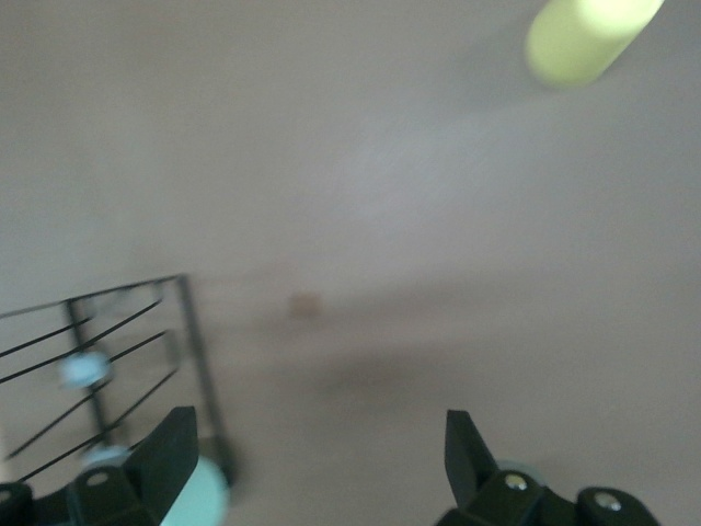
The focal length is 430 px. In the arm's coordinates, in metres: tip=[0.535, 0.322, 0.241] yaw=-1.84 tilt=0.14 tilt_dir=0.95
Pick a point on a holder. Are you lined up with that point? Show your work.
Holder: pixel (111, 341)
Going straight down, the gripper lands at: (374, 309)
Error right in the image ~ -0.278 m
Error up in the image ~ -0.037 m
Image right, in the arm's axes = (cos(yaw), sin(yaw)) = (cos(-1.84), sin(-1.84)) = (-0.266, -0.964)
Image up, in the arm's axes = (-sin(yaw), cos(yaw)) = (0.964, -0.266)
Move = error right * image right + error up * image up = -0.278 * (-0.266, -0.964) + (-0.037) * (0.964, -0.266) = (0.038, 0.278) m
Goal = tip + move = (0.535, 0.322) + (0.038, 0.278) = (0.573, 0.600) m
Length of the move = sqrt(0.038**2 + 0.278**2) = 0.281 m
Lined up (within 0.02 m)? 0.281 >= 0.02, so no
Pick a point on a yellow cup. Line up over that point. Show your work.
Yellow cup: pixel (586, 33)
Going straight down, the gripper lands at: (374, 309)
Error right in the image ~ 0.166 m
Error up in the image ~ 0.221 m
Image right, in the arm's axes = (cos(yaw), sin(yaw)) = (cos(-1.84), sin(-1.84)) = (-0.266, -0.964)
Image up, in the arm's axes = (-sin(yaw), cos(yaw)) = (0.964, -0.266)
Move = error right * image right + error up * image up = 0.166 * (-0.266, -0.964) + 0.221 * (0.964, -0.266) = (0.169, -0.219) m
Goal = tip + move = (0.535, 0.322) + (0.169, -0.219) = (0.704, 0.103) m
Length of the move = sqrt(0.169**2 + (-0.219)**2) = 0.277 m
Lined up before the move (within 0.02 m)? 0.277 >= 0.02, so no
